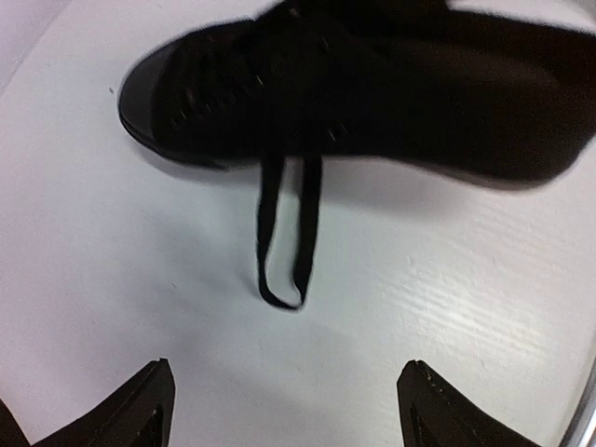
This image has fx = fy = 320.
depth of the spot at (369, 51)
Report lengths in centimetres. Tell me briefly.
The scene depth at the spot at (369, 51) is 8.9 centimeters.
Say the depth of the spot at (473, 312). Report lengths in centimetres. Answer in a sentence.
Measured from the camera, the spot at (473, 312) is 15.5 centimeters away.
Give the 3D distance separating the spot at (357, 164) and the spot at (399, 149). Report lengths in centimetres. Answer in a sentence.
Between the spot at (357, 164) and the spot at (399, 149), the distance is 8.6 centimeters.
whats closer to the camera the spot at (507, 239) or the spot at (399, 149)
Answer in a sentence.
In the comparison between the spot at (507, 239) and the spot at (399, 149), the closer to the camera is the spot at (399, 149).
